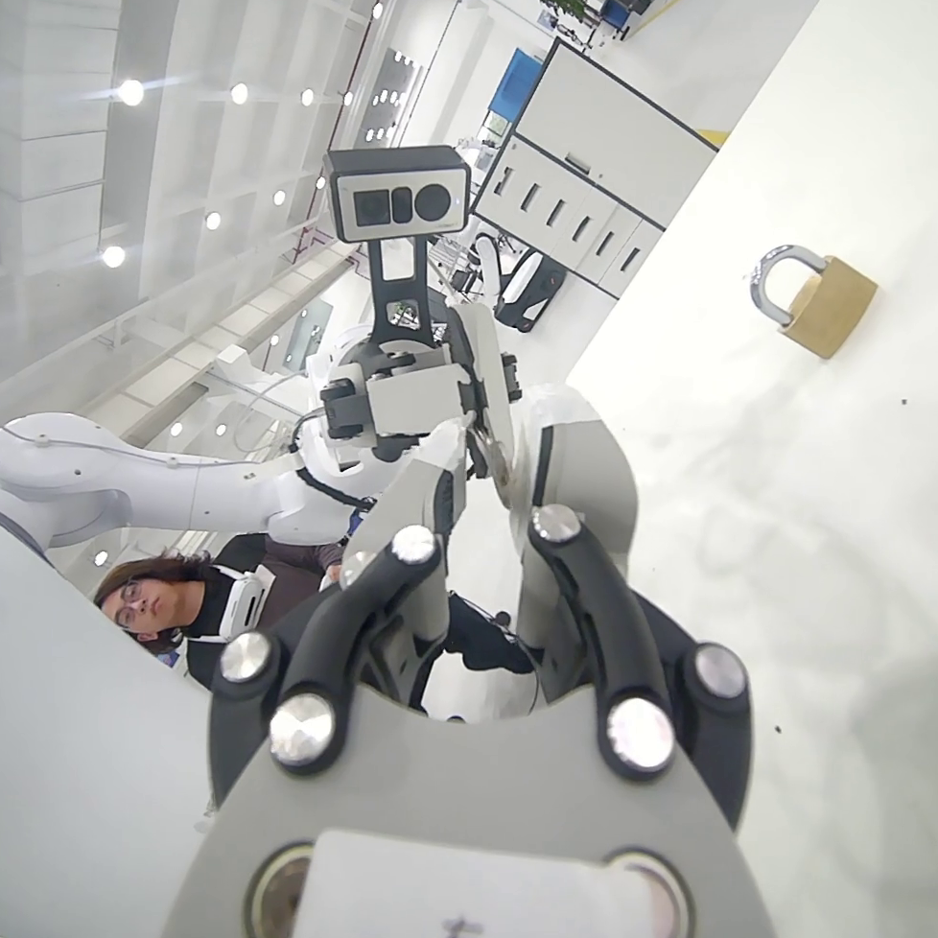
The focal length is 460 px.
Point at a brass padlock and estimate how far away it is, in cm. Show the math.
Position in the image: (829, 306)
Endpoints: (759, 262), (855, 325)
Apparent size = √((855 − 759)² + (325 − 262)²) = 115 px
Real size ≈ 6.1 cm
Depth = focal length × real size / apparent size = 460 × 6.1 / 115 = 24.4 cm
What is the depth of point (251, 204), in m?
5.02
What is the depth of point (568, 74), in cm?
192.3
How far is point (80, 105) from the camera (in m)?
2.65
